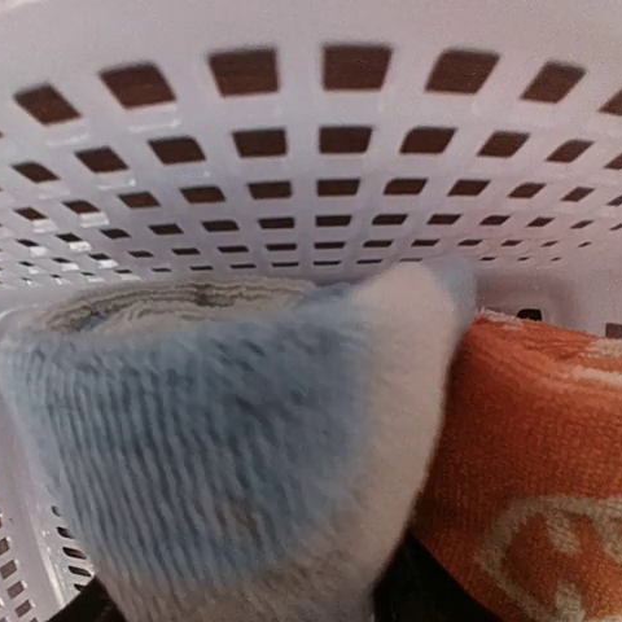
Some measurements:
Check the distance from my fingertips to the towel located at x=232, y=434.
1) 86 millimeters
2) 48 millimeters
2
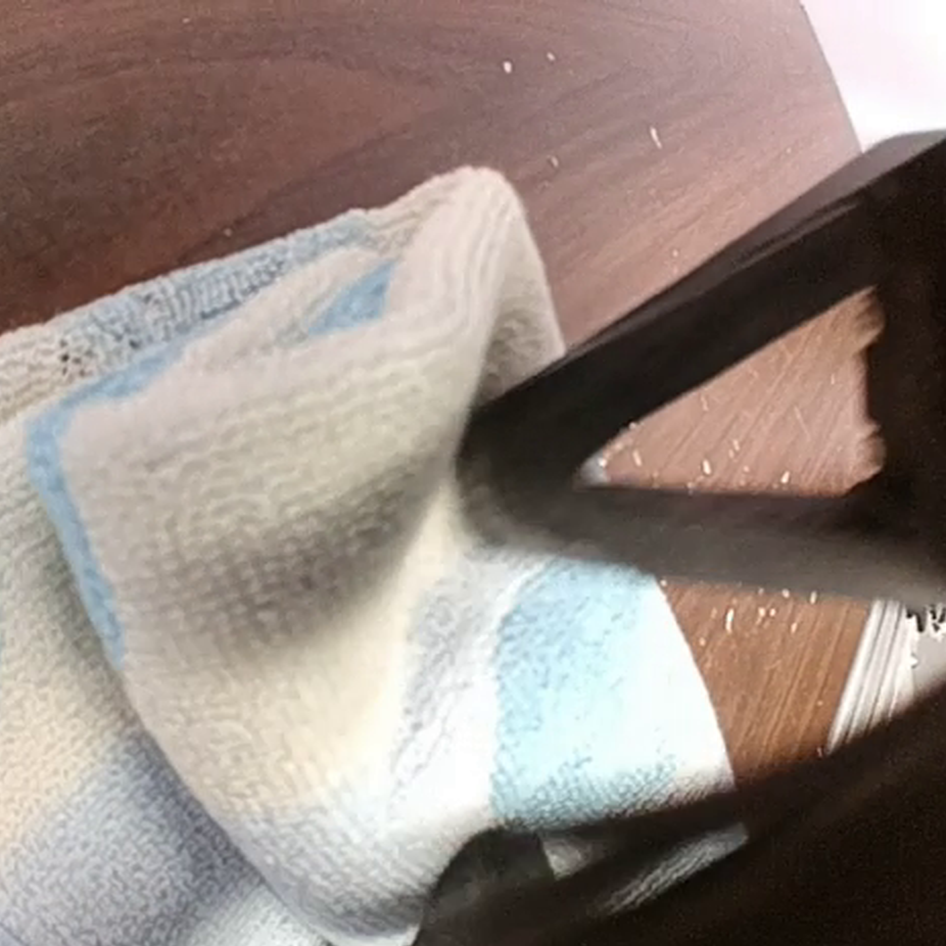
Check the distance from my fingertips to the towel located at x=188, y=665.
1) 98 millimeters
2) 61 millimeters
2
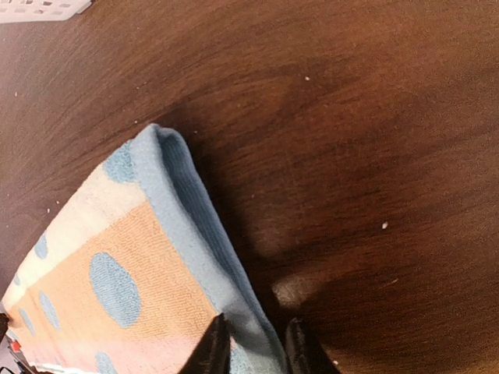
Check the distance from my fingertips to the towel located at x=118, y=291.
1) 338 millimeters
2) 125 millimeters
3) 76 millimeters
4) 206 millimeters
3
